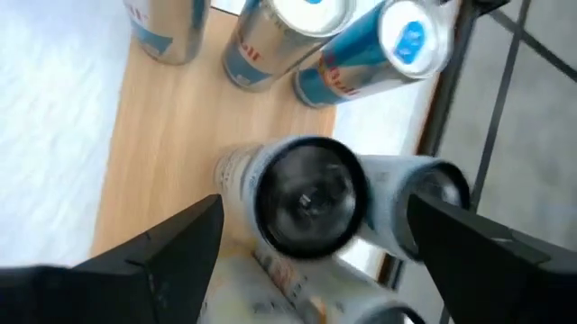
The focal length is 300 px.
How far do the fingertips need to slide left or right to match up with the white canned beverage located at (291, 180) (centimetres)?
Left 0.8 centimetres
Along the tool's pointing axis, how far past the tip is the white canned beverage located at (291, 180) (centimetres)?
1.8 centimetres
Say whether the slim silver beverage can located at (167, 21) is left of the gripper.
A: No B: Yes
B
Please estimate how far the slim silver beverage can located at (167, 21) lies ahead of the gripper tips along its pointing axis.
A: 8.8 centimetres B: 14.7 centimetres C: 24.4 centimetres D: 5.3 centimetres
A
Need the vertical delta between the gripper's pointing axis and the white canned beverage located at (291, 180) in end-effector coordinates. [centimetres]
Up 0.4 centimetres
